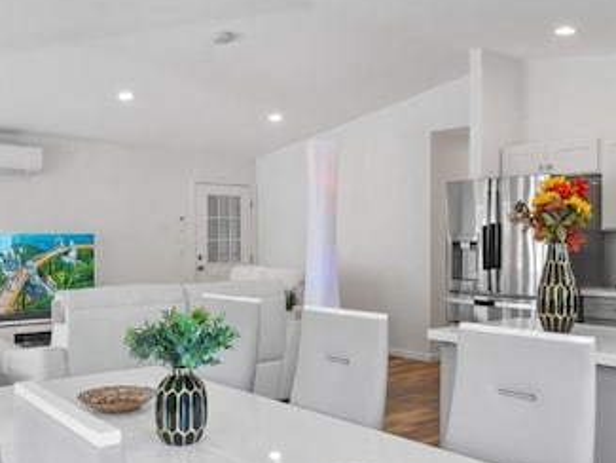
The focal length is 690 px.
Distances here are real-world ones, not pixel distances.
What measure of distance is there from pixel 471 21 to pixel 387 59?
139 cm

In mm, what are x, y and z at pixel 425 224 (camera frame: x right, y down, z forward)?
(1187, -63, 7021)

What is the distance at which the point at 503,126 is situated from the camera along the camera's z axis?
5511mm

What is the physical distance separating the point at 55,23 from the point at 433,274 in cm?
422

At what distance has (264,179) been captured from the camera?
8.89 m

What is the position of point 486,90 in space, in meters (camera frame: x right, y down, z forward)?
(1.36, -1.08, 5.35)

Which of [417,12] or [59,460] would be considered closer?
[59,460]

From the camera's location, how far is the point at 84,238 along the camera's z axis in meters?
7.30

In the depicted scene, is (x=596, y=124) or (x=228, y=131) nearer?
(x=596, y=124)

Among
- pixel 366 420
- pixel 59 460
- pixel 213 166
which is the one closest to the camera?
pixel 59 460

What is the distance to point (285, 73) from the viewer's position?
20.2 ft

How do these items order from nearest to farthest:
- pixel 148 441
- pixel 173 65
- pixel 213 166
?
pixel 148 441
pixel 173 65
pixel 213 166

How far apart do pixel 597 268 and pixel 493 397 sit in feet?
11.5

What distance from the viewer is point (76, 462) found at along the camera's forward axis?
2.77 ft

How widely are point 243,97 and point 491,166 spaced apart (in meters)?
2.60

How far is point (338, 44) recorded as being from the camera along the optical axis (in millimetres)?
5535

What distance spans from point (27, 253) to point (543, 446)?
6204 mm

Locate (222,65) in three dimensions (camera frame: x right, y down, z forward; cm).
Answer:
(-73, -140, 585)

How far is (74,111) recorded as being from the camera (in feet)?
21.5

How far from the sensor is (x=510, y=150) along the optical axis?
5379 mm

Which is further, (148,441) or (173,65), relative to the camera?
(173,65)

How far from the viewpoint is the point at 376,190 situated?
24.8ft

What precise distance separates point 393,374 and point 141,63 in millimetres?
3464
